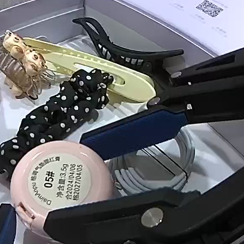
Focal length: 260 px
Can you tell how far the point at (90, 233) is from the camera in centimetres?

8.2 cm

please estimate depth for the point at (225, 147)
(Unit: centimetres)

19.7 cm

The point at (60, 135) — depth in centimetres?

15.1 cm

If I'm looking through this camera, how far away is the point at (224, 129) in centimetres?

19.9 cm

